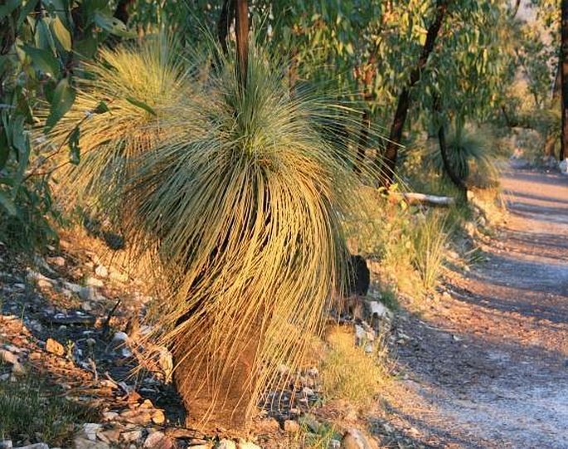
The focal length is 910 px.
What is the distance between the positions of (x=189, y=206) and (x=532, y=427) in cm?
279

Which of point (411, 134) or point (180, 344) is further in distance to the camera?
point (411, 134)

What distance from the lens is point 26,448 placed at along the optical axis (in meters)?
3.49

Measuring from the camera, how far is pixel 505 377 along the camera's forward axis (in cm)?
672

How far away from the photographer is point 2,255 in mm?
6320

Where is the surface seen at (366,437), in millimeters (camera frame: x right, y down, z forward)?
(439, 1129, 4828)

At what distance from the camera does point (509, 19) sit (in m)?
16.4

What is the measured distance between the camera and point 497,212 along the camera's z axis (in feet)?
58.7

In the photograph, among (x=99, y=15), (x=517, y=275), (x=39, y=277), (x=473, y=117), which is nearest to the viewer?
(x=99, y=15)

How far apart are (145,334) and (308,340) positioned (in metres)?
0.89

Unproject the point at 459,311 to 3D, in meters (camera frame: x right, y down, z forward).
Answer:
(1.75, 0.86, 9.05)

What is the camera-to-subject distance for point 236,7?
175 inches

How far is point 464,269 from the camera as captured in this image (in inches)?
452

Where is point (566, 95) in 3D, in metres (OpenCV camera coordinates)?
(1.58, -0.72, 5.11)

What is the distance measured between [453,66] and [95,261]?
6808mm

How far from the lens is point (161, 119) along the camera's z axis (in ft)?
14.3

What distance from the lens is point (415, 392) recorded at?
6.10 metres

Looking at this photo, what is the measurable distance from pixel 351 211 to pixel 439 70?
813cm

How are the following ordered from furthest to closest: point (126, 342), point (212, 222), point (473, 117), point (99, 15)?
point (473, 117) > point (126, 342) > point (212, 222) > point (99, 15)

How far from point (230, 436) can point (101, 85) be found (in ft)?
6.20

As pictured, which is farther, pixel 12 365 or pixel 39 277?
pixel 39 277

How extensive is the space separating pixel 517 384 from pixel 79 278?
321 centimetres
